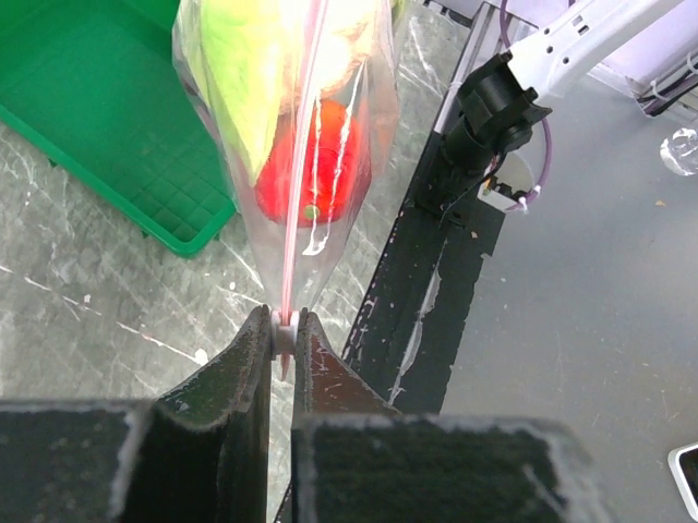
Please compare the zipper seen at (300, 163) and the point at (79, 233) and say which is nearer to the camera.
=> The zipper seen at (300, 163), by the look of it.
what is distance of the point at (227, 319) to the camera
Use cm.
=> That's 47.3 cm.
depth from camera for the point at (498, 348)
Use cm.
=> Depth: 54.6 cm.
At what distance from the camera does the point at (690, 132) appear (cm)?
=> I'd say 71.1 cm.
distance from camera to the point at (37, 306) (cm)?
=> Depth: 42.6 cm.
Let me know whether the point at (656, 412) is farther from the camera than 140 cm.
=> no
